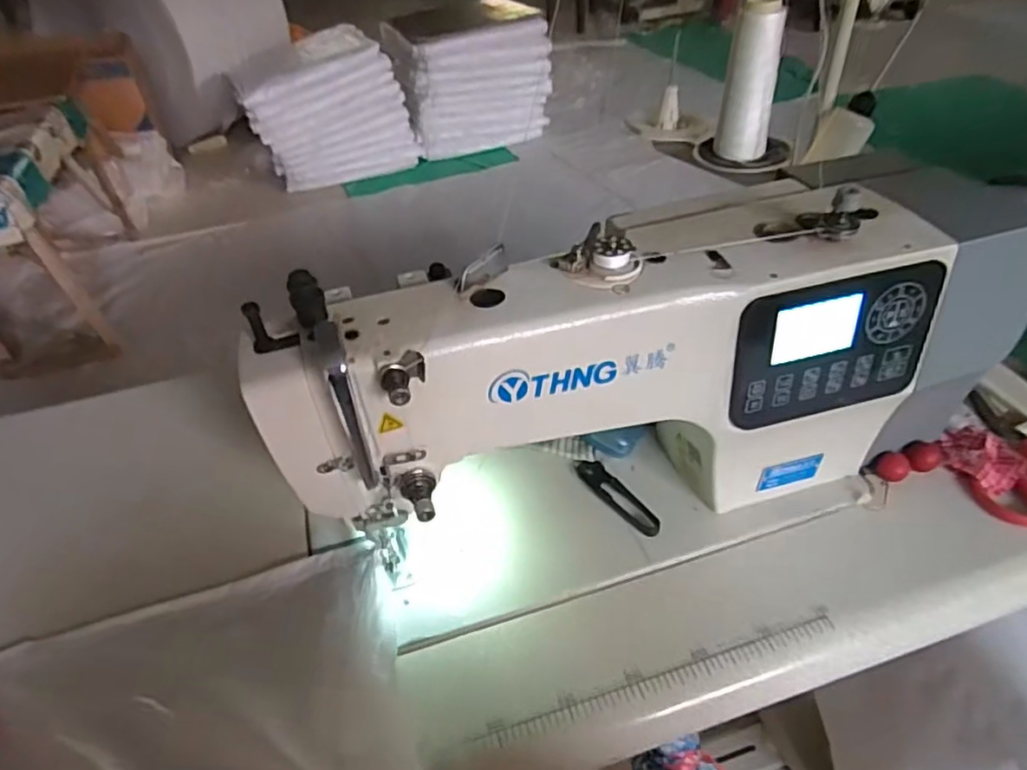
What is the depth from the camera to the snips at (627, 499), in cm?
57.0
